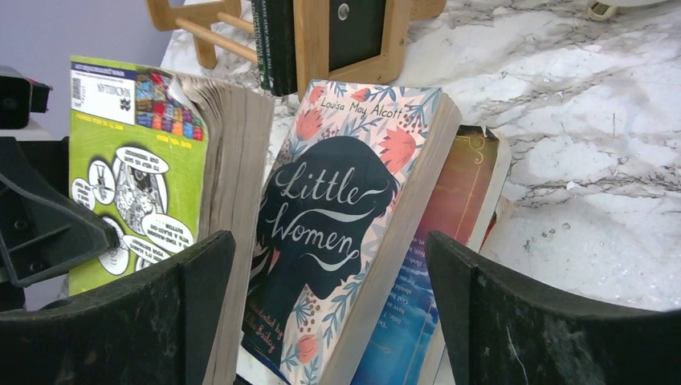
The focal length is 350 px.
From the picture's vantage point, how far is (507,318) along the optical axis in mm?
78

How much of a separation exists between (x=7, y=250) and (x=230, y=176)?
6.72 inches

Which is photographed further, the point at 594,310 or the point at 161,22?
the point at 161,22

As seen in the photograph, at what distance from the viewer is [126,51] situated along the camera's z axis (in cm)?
67.3

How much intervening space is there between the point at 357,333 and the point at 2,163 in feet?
0.828

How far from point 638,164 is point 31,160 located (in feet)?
1.561

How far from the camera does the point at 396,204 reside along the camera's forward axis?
0.199 meters

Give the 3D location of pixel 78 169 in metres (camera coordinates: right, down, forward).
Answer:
(-0.167, -0.016, 0.217)

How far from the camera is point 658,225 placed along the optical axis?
0.273 metres

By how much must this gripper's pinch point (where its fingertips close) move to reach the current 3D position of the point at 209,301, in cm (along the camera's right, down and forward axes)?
(-4.0, 1.9, -2.8)

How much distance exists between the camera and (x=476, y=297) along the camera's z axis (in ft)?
0.310

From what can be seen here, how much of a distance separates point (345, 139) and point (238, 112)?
8.9 centimetres

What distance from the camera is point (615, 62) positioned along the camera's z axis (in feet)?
1.032

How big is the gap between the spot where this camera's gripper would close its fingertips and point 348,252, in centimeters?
6.5

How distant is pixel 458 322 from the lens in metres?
0.109

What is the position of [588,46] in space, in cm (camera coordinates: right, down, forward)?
(23.4, -14.1, 32.8)

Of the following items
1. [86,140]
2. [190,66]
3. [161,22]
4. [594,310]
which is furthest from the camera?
[190,66]

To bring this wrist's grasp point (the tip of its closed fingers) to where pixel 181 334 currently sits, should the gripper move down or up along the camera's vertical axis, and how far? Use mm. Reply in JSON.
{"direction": "down", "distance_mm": 22}

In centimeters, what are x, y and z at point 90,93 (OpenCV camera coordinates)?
(-14.6, -5.9, 19.9)

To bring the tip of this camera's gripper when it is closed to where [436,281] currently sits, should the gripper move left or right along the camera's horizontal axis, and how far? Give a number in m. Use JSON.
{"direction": "right", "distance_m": 0.043}

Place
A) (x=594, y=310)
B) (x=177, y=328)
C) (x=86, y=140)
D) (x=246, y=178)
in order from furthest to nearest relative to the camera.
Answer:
(x=86, y=140)
(x=246, y=178)
(x=177, y=328)
(x=594, y=310)

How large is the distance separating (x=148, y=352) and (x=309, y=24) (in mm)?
274

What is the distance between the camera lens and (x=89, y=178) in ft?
0.698

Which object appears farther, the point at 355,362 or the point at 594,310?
the point at 355,362

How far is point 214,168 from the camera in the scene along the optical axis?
0.167 m

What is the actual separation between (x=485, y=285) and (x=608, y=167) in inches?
11.38

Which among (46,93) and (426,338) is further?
(46,93)
